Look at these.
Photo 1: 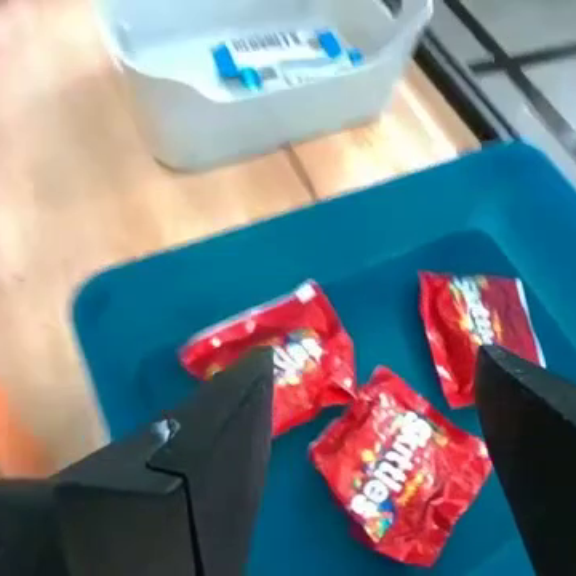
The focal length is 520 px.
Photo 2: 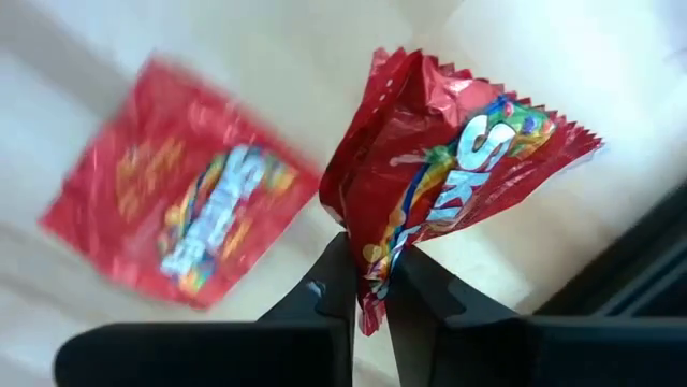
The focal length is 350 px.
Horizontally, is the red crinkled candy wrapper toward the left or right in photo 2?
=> left
